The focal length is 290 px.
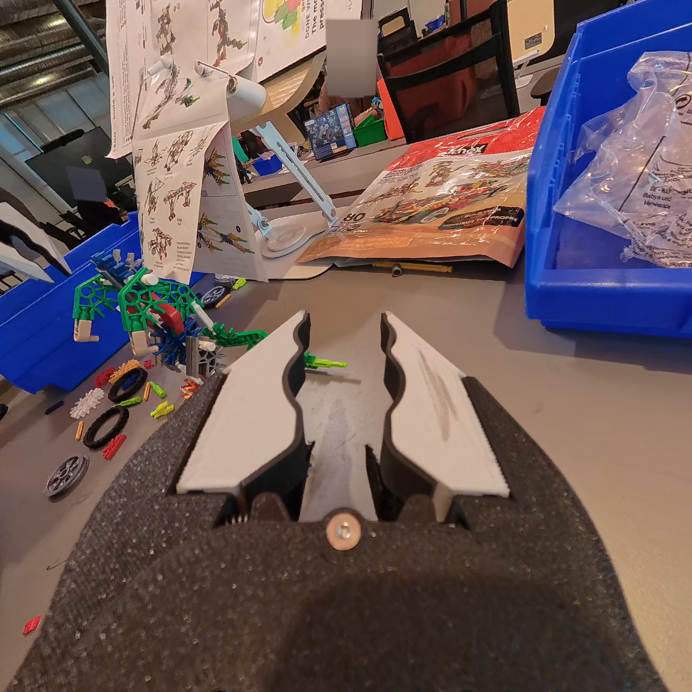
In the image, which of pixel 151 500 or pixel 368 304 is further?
pixel 368 304

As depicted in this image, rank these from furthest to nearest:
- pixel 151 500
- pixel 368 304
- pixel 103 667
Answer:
pixel 368 304 > pixel 151 500 > pixel 103 667

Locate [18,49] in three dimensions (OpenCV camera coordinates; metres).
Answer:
(-4.494, -4.078, 3.990)

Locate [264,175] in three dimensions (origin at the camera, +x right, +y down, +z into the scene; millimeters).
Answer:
(-658, -1373, 2340)

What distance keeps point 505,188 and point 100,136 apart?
728.1 centimetres

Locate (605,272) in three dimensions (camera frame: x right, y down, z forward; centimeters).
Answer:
(12.6, -3.5, 14.0)

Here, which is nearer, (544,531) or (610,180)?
(544,531)

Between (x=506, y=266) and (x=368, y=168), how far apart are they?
0.404 m

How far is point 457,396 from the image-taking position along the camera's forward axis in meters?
0.086

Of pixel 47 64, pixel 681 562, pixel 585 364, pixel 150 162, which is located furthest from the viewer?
pixel 47 64

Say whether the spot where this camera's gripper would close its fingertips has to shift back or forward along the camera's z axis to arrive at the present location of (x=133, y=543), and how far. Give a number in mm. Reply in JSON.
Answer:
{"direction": "back", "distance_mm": 99}

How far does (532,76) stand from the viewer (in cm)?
137.3

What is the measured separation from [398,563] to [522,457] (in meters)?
0.041

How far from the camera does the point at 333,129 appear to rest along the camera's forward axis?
5.988 feet

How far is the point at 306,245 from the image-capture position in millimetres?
405

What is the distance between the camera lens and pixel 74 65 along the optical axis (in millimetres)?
4955

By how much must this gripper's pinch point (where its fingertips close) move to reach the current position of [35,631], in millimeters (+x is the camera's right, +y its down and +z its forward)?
(-195, 195, 30)

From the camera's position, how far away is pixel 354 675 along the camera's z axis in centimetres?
3.7

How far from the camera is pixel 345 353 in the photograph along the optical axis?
245 millimetres

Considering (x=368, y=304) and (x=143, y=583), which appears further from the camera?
(x=368, y=304)

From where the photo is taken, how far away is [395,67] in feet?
3.496

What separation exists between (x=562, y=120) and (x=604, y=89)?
0.478 feet

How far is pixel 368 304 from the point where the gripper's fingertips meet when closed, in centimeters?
12.7

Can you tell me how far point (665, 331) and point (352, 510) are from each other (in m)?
0.188

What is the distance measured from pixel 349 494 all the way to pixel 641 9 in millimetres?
435

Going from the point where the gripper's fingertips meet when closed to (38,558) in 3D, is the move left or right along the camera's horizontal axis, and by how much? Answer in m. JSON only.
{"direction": "left", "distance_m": 0.234}

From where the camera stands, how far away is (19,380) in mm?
333
